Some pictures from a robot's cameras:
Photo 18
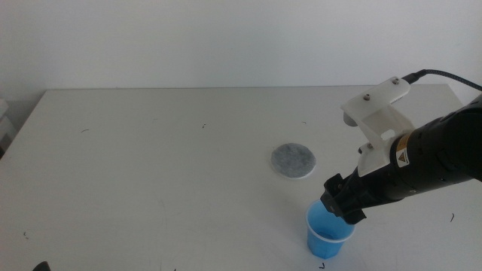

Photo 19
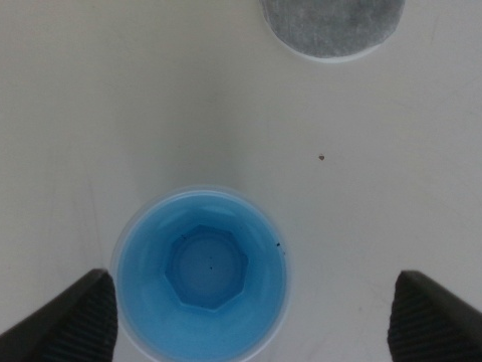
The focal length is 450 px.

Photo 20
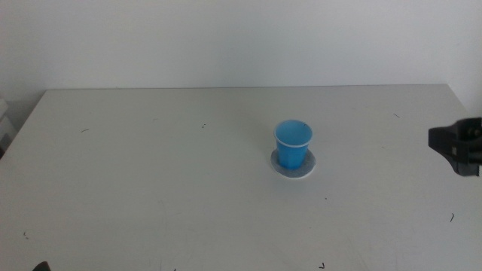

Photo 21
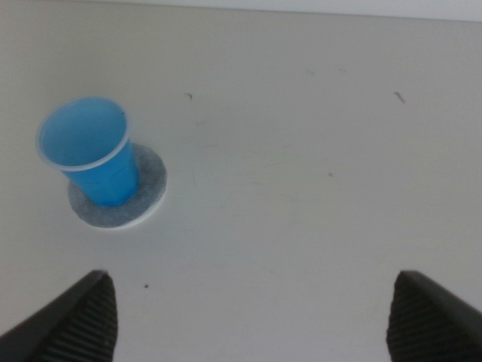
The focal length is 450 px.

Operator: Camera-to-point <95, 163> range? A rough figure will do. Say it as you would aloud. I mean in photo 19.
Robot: twenty-five centimetres
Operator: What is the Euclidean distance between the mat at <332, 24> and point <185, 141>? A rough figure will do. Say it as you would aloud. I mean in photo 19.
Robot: eleven centimetres
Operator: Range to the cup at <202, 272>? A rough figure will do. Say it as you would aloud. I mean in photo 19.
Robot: twenty-four centimetres
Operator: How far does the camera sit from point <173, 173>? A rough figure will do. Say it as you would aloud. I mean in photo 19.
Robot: twenty-five centimetres
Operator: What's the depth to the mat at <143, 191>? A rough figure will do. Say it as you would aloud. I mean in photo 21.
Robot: forty centimetres
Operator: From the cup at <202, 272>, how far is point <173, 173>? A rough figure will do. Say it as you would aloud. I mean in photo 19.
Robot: six centimetres
